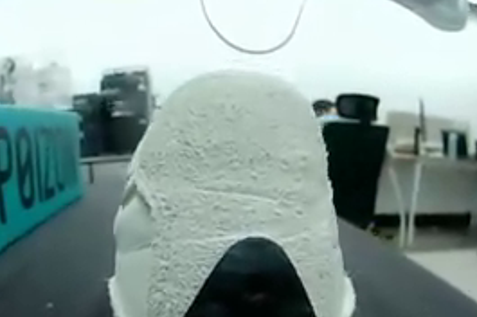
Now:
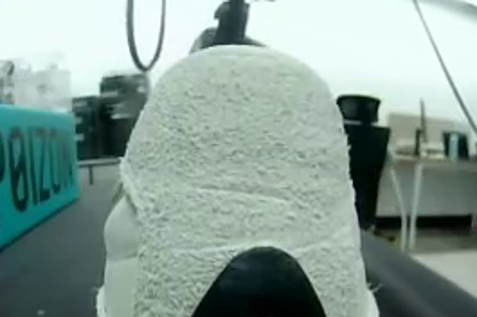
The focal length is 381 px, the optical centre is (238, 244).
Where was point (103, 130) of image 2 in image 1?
[103, 127]
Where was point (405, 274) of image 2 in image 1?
[402, 273]
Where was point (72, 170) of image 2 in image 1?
[76, 167]
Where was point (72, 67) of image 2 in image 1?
[72, 65]
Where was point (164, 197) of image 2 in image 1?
[174, 197]
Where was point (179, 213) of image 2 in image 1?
[186, 210]
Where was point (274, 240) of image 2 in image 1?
[264, 231]
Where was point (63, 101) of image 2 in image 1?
[64, 99]
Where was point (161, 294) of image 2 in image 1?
[171, 277]
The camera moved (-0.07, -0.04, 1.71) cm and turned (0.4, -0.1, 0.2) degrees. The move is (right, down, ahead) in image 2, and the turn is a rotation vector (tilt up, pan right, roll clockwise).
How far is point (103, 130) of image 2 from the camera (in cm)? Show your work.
Match in image 1: (103, 127)
Lens distortion: too large to triangulate
Depth ≈ 257.5 cm
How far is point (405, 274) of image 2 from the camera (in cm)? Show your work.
Match in image 1: (402, 273)
Lens distortion: too large to triangulate
Depth ≈ 28.1 cm
